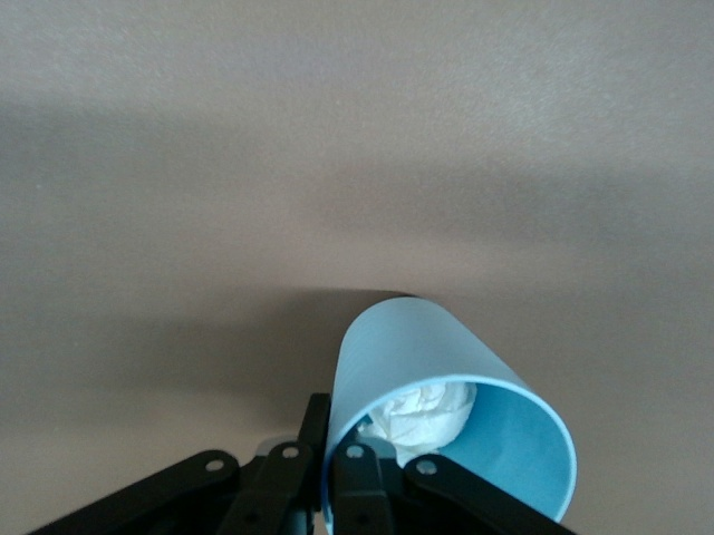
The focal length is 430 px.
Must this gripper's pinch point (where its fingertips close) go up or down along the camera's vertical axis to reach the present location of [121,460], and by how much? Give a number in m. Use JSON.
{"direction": "down", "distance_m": 0.031}

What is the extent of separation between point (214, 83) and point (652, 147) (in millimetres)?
181

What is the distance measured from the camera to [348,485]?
0.341 ft

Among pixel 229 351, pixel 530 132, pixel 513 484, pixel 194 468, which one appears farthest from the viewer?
pixel 229 351

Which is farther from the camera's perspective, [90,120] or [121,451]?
[121,451]

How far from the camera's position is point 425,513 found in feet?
0.343

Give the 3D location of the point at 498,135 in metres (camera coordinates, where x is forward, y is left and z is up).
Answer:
(0.176, -0.056, 0.056)

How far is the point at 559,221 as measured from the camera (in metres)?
0.190

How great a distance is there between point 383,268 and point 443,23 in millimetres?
98

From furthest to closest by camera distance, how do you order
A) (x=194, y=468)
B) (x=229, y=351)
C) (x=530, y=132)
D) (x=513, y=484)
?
(x=229, y=351) → (x=530, y=132) → (x=513, y=484) → (x=194, y=468)

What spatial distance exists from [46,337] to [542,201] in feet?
0.736

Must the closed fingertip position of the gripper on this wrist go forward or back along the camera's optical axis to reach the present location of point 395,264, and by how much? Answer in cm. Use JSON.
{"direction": "forward", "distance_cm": 2.6}

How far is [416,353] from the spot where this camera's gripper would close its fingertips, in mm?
56

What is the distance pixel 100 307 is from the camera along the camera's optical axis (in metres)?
0.185

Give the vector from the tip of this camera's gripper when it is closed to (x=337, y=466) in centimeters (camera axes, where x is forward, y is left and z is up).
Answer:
(-5.0, -0.4, 1.1)

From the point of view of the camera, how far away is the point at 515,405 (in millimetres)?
154

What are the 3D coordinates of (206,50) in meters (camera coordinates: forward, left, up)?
(0.157, 0.056, 0.081)

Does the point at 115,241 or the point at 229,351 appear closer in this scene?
the point at 115,241

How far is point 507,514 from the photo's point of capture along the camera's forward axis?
95mm

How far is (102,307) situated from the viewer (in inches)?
7.30

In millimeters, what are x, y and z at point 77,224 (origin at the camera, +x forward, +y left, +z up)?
(173, 114, 19)

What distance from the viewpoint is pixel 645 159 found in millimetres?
184

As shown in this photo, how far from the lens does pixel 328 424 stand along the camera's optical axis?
0.143m

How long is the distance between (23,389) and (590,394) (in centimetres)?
27.3

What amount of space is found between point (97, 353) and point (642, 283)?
0.254 meters

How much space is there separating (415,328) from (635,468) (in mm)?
185
